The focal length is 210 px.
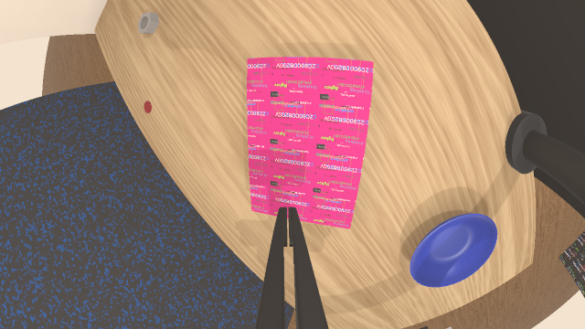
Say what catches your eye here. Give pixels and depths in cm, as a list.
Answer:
- nut (151, 25): 25.1 cm
- book (307, 135): 24.0 cm
- bowl (453, 249): 26.2 cm
- coin (147, 107): 32.8 cm

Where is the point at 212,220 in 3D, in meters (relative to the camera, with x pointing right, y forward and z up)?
(-0.155, 0.380, -0.109)

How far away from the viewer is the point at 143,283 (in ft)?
1.248

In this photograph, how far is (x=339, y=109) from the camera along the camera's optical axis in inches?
8.62

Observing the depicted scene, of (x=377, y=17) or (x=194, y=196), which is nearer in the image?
(x=377, y=17)

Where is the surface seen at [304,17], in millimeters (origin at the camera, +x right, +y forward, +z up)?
(15, 215, 180)

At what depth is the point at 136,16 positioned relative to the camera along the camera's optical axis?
0.267 meters

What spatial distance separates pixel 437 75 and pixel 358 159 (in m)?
0.146

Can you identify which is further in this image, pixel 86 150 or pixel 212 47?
pixel 86 150

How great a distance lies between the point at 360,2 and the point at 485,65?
18.0cm

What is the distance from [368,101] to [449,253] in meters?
0.292

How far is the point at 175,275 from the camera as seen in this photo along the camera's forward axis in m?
0.465

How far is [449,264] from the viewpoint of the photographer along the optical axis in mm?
269

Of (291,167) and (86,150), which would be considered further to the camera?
(86,150)

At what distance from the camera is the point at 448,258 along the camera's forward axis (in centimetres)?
27.0

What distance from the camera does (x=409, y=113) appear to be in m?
0.224

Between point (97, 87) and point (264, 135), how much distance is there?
751 millimetres

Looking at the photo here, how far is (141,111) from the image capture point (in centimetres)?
33.8
